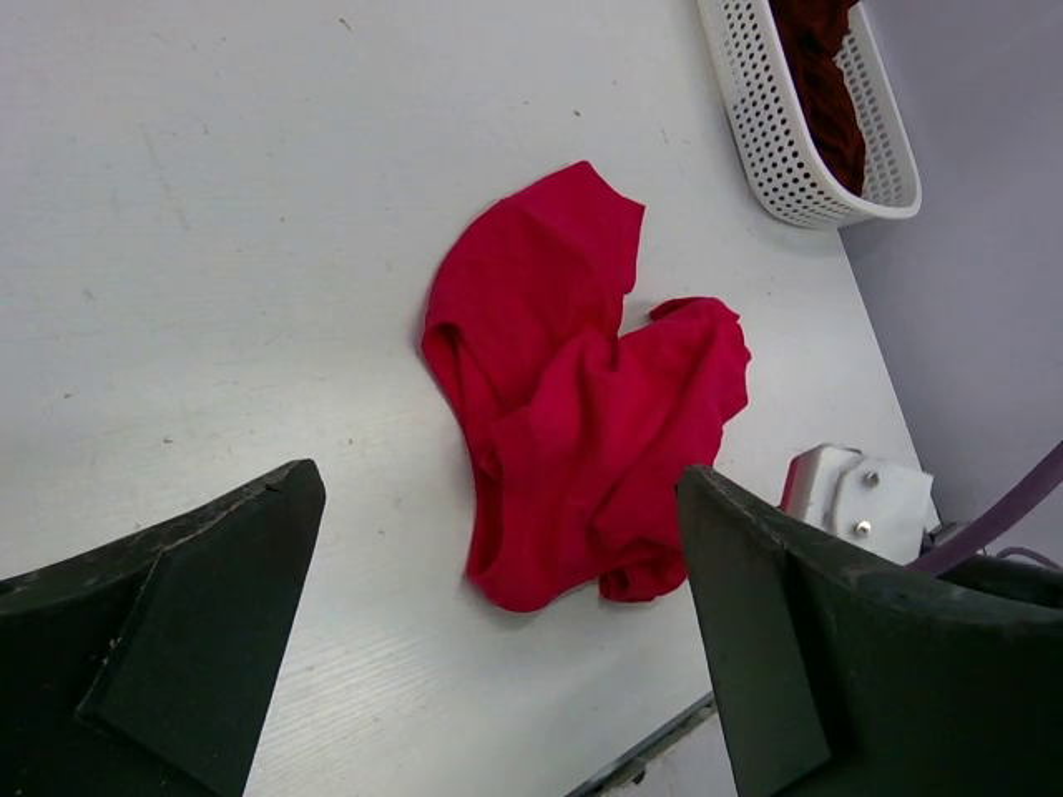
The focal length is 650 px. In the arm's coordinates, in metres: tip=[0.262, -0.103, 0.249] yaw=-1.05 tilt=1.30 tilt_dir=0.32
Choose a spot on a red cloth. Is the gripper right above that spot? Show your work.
Red cloth: at (585, 422)
Where the gripper would land: (250, 566)
Error right in the picture ≈ 0.183 m
Error up in the picture ≈ 0.099 m
Picture right, in the arm's axes = (cos(yaw), sin(yaw)) = (cos(-1.05), sin(-1.05)) = (0.498, -0.867)
Picture up, in the arm's axes = (-sin(yaw), cos(yaw)) = (0.867, 0.498)
Move = error right * picture right + error up * picture up = 0.183 * (0.498, -0.867) + 0.099 * (0.867, 0.498) = (0.177, -0.109) m
Goal = tip + move = (0.262, -0.103) + (0.177, -0.109) = (0.439, -0.212) m
Distance to move = sqrt(0.177^2 + (-0.109)^2) = 0.208 m
Lined up (within 0.02 m)? 0.208 >= 0.02, so no
